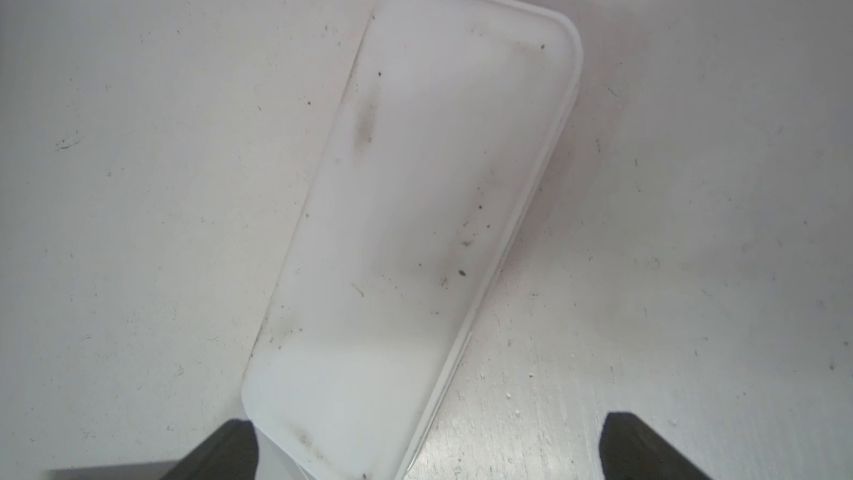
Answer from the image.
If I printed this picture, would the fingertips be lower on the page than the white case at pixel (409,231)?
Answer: yes
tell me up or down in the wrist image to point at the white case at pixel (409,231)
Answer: up
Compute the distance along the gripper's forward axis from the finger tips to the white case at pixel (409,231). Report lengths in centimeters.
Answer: 6.9
